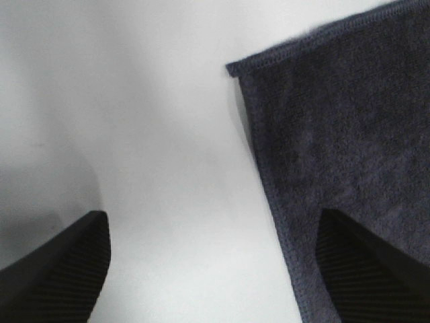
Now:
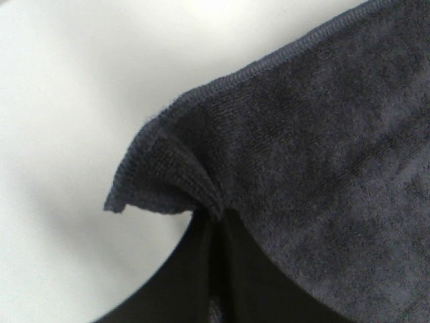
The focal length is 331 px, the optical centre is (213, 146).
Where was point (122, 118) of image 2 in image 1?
out of view
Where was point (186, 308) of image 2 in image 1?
on the gripper
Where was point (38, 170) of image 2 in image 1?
out of view
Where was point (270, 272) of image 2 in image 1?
on the gripper
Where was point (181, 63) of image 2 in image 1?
out of view
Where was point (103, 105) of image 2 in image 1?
out of view
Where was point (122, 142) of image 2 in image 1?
out of view
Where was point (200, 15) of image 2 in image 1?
out of view
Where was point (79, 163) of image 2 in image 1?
out of view
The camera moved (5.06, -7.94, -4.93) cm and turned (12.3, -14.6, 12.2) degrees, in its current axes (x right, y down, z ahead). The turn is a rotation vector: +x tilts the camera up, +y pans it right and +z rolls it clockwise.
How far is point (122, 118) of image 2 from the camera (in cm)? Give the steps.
Same point in image 1: out of view, so can't triangulate
Estimated depth ≈ 19.4 cm
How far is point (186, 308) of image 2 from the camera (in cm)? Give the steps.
Same point in image 1: it moves with the camera, so can't triangulate
Estimated depth ≈ 6.3 cm
